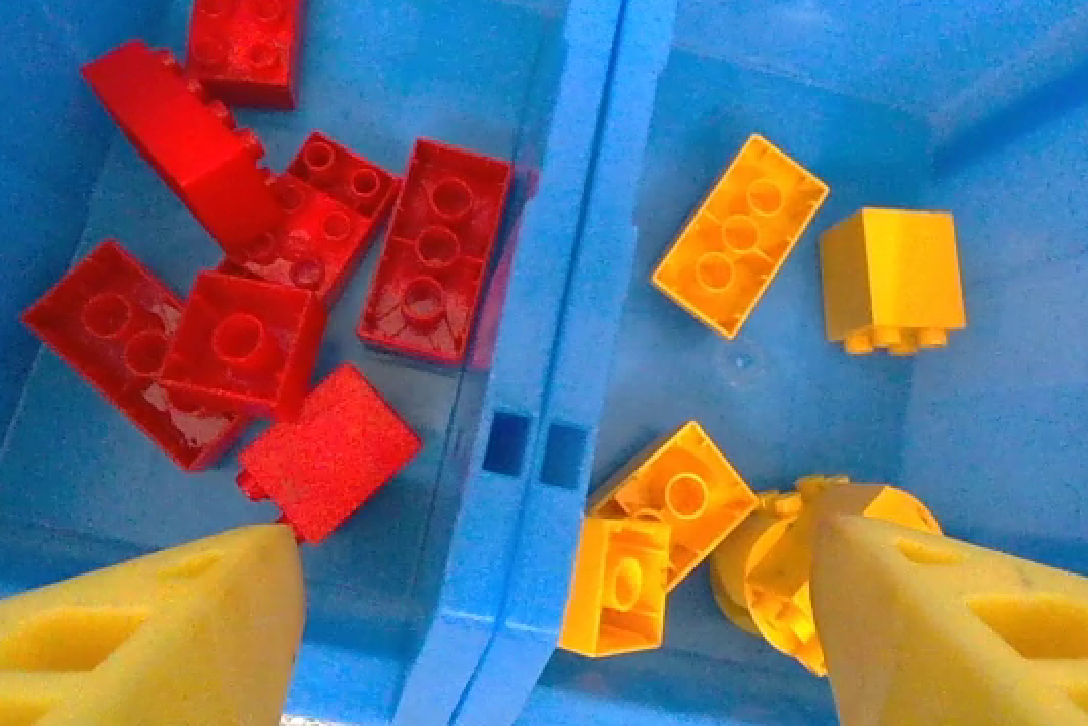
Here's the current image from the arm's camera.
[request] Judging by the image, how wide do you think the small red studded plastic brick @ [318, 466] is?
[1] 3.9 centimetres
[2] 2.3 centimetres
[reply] [1]
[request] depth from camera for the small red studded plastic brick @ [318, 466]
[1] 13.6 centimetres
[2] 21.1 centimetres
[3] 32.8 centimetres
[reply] [2]
